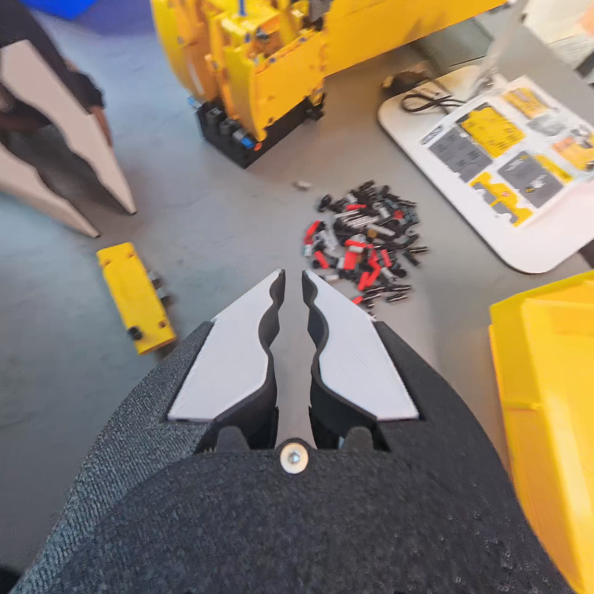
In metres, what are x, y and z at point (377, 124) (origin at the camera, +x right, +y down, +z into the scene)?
(0.083, -0.178, 0.258)

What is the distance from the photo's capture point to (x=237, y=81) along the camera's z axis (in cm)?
16.1

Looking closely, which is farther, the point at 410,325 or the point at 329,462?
the point at 410,325

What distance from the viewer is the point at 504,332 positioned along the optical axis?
16.2 cm

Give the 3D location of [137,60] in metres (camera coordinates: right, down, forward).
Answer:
(-0.170, -0.251, 0.265)

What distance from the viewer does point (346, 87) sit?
27.1cm

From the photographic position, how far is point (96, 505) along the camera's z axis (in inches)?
1.89

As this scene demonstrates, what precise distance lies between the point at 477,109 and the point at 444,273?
0.597 ft

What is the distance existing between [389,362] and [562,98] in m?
0.425

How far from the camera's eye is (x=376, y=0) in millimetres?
219

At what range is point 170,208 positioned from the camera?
215 mm

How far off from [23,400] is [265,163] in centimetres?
25.6

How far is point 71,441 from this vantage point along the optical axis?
159 millimetres

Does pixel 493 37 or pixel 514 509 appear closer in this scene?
pixel 514 509

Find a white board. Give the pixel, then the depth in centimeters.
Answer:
(525,249), 21.8 centimeters

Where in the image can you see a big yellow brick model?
(257, 65)

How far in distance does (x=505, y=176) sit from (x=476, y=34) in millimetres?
233

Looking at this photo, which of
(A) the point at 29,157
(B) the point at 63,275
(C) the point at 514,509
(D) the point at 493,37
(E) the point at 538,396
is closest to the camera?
(C) the point at 514,509

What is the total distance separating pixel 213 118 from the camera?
20.7cm

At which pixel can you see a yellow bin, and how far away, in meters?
(552, 385), 0.137 meters
